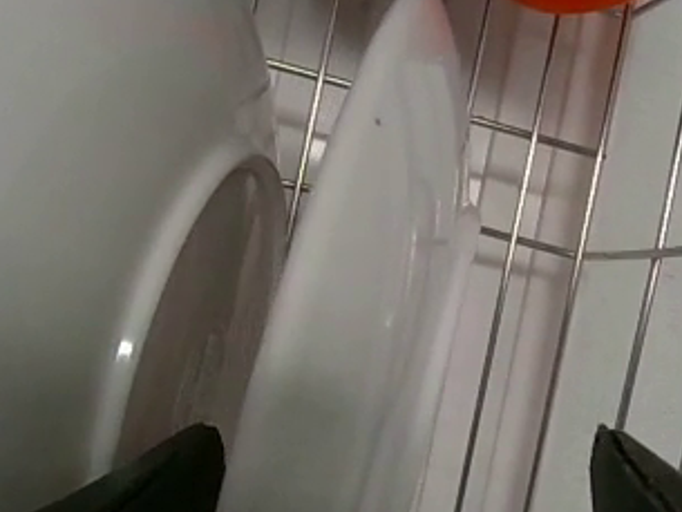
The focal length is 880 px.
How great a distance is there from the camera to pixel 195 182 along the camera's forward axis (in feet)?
0.538

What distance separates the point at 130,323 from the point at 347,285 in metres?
0.040

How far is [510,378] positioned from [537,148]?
0.096 meters

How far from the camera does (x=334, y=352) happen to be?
124 millimetres

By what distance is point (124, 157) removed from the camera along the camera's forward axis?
147 mm

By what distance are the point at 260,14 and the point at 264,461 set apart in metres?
0.240

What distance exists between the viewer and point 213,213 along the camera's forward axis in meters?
0.181

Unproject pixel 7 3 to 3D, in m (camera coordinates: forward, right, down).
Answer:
(0.133, -0.046, -0.035)

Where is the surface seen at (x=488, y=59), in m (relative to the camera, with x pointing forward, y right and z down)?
(0.354, 0.059, -0.078)

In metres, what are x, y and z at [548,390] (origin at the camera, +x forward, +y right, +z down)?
(0.359, 0.087, 0.056)

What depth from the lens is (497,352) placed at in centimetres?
35.5

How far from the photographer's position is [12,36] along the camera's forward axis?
0.132 m

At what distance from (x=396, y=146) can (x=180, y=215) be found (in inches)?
1.69

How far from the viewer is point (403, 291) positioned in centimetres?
13.7

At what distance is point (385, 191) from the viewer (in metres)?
0.135

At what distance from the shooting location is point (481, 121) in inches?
13.75

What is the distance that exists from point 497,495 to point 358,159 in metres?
0.256

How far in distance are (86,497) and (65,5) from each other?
7.5cm
